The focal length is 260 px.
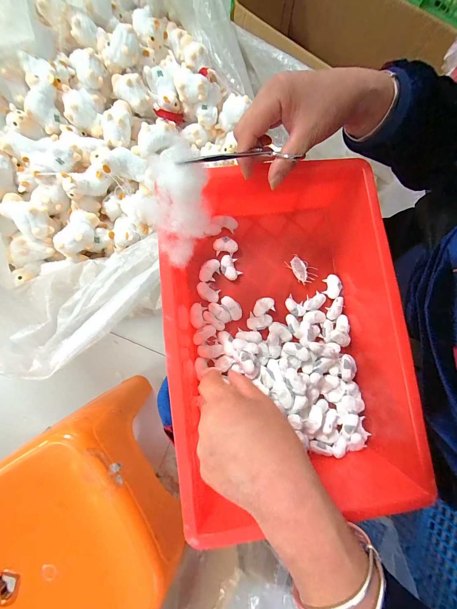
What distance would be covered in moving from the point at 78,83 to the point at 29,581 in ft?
3.387

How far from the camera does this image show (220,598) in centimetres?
45.8

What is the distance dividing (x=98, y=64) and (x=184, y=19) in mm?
346

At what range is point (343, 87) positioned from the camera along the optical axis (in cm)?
22.7

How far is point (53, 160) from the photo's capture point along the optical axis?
1.977 ft

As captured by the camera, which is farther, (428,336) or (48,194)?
(48,194)

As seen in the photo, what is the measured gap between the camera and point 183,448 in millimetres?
260

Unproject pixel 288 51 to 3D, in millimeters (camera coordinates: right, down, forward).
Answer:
(151, -630, 613)

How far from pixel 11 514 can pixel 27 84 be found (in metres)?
0.907

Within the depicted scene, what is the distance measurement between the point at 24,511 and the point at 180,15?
1267mm

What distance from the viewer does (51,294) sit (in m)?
0.566

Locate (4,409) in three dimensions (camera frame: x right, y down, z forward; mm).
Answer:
(-637, 293, 783)

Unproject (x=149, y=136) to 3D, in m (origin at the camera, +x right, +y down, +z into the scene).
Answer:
(-0.200, -0.430, 0.647)

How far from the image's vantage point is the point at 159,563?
1.447ft

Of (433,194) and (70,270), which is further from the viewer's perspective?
(70,270)

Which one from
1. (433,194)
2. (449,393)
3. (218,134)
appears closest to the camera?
(449,393)

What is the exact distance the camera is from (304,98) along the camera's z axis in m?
0.228

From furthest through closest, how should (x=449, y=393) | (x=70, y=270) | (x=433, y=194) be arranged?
1. (x=70, y=270)
2. (x=433, y=194)
3. (x=449, y=393)

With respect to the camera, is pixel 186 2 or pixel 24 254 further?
pixel 186 2

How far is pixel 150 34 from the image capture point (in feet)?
2.239

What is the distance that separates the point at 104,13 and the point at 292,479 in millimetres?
1065

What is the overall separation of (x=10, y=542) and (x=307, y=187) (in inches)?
28.23

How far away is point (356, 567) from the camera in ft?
0.607
